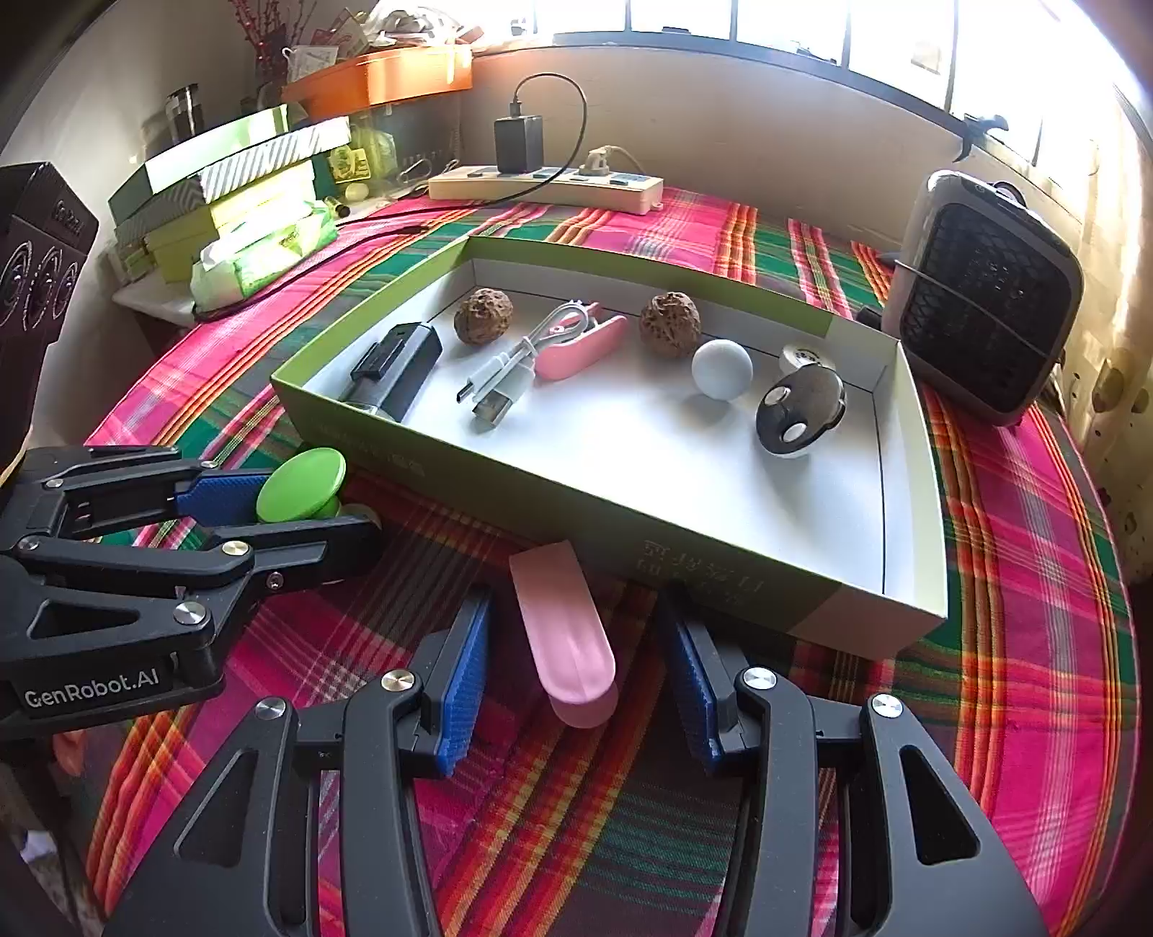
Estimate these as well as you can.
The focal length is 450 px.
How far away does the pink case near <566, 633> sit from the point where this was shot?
About 10 cm.
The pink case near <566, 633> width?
About 2 cm.
